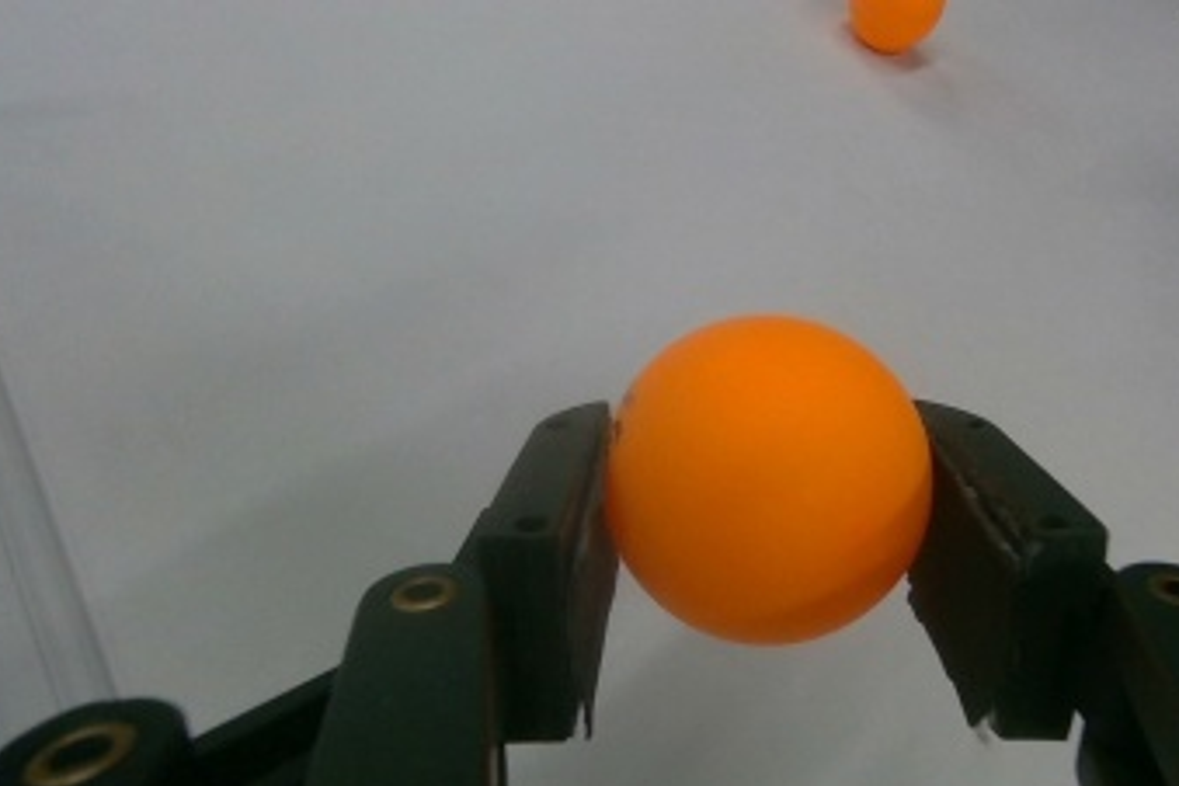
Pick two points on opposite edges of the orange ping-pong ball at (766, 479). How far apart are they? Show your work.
True size ≈ 3.6 cm
Edge pixels: (606, 479), (930, 479)
Apparent size = 930 - 606 = 324 px
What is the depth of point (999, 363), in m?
0.238
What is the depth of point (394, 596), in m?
0.068
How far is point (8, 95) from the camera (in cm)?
20.2
